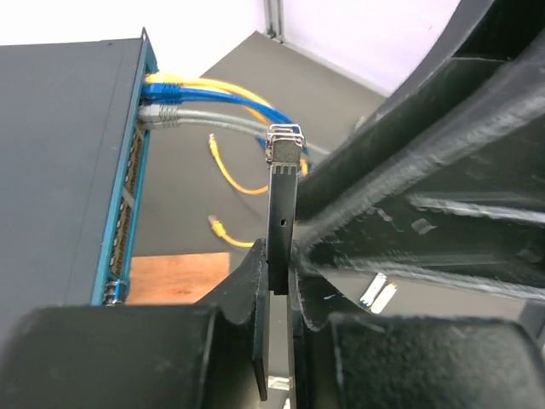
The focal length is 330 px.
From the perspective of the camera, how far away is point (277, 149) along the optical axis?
0.097 metres

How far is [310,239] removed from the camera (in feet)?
0.308

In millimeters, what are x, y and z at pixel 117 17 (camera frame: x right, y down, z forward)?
(-245, -287, 504)

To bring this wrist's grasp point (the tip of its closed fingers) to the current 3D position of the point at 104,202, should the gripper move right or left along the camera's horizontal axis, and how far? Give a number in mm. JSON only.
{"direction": "left", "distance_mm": 121}

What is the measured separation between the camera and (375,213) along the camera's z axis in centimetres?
9.1

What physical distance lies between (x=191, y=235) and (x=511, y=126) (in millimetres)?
505

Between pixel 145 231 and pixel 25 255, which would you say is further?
pixel 145 231

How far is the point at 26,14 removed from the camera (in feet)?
1.360

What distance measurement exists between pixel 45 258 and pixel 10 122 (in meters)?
0.133

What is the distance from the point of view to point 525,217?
0.299 ft

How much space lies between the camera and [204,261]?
50.9 cm

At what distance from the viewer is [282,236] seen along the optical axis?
110 mm

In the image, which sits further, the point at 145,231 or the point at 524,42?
the point at 145,231

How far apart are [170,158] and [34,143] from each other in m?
0.355

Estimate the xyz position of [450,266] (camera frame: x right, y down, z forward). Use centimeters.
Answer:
(5.2, 1.8, 9.9)

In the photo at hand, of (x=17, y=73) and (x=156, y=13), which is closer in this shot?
(x=17, y=73)

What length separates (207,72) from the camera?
0.713 metres

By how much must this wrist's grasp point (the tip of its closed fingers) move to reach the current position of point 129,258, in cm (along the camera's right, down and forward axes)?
(-11.3, 2.2, 10.2)

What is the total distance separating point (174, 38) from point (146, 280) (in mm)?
436

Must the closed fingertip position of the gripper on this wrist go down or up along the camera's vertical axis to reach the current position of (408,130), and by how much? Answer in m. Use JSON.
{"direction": "up", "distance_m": 0.044}

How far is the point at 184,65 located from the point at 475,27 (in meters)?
0.657

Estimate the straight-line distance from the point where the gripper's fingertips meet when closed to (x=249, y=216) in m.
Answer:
0.403

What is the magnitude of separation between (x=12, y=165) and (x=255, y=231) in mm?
341

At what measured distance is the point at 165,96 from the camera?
0.303 m

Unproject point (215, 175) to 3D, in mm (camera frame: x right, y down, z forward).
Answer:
(-109, -51, 587)

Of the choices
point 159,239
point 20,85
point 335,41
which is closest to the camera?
point 20,85

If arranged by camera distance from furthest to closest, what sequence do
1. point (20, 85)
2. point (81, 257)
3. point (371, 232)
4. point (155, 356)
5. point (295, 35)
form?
1. point (295, 35)
2. point (20, 85)
3. point (81, 257)
4. point (371, 232)
5. point (155, 356)
